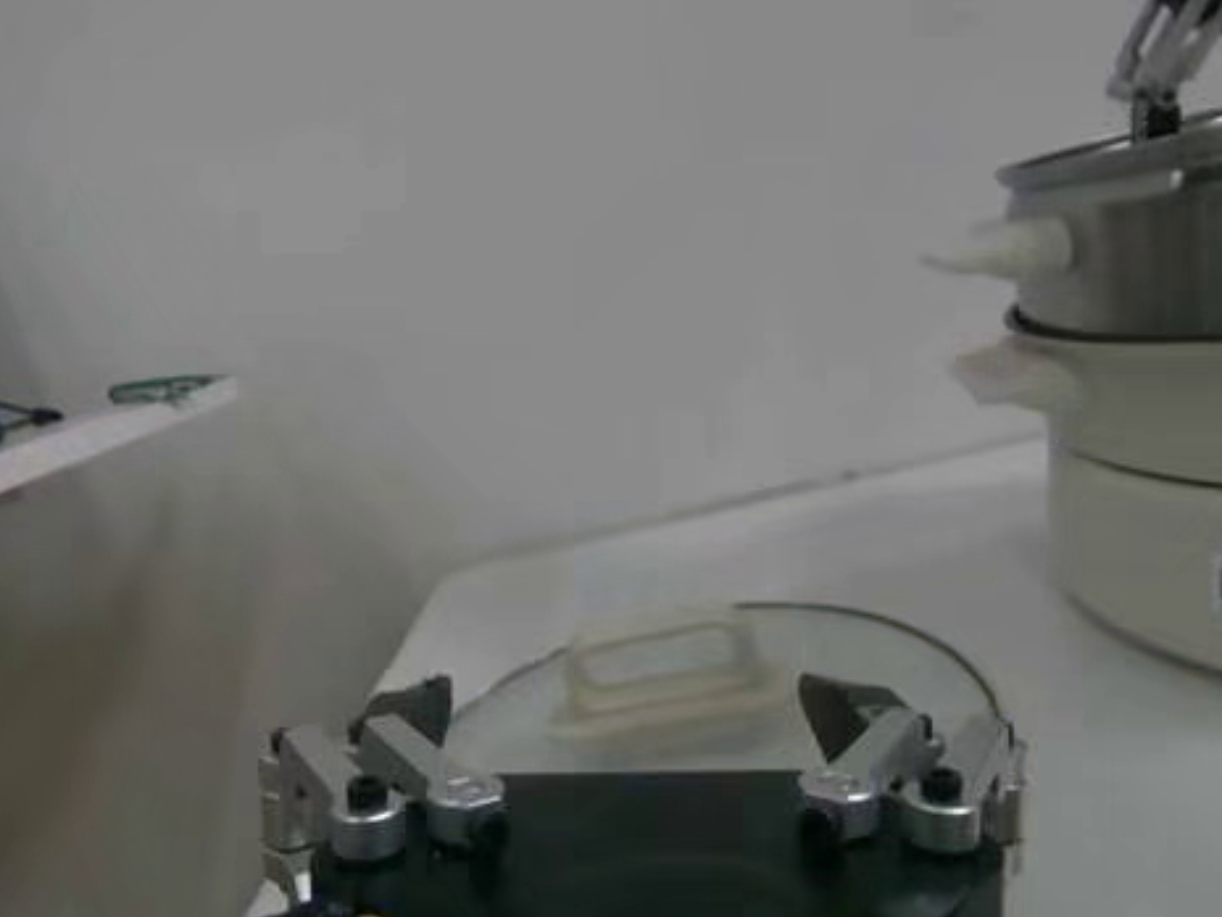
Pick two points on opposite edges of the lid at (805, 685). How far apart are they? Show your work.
Actual size ~ 26.8 cm
Endpoints: (487, 694), (984, 680)
Size in the image = sqrt((984 - 487)**2 + (694 - 680)**2) = 497 px
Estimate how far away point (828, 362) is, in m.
0.699
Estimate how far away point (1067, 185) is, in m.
0.350
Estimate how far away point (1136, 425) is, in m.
0.351
